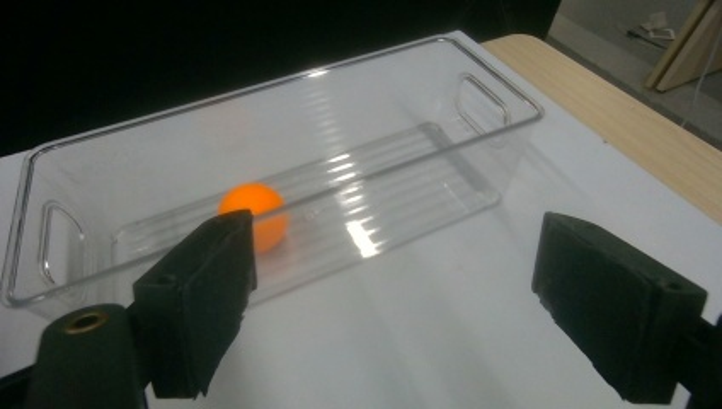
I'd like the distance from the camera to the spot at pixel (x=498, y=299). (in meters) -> 0.208 m
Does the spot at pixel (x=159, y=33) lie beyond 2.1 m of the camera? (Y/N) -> N
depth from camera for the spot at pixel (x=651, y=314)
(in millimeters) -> 64 mm
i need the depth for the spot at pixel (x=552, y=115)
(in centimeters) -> 30.7 cm
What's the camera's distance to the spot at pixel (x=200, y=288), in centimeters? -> 6.7 cm
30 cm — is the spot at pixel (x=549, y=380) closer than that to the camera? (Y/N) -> Y
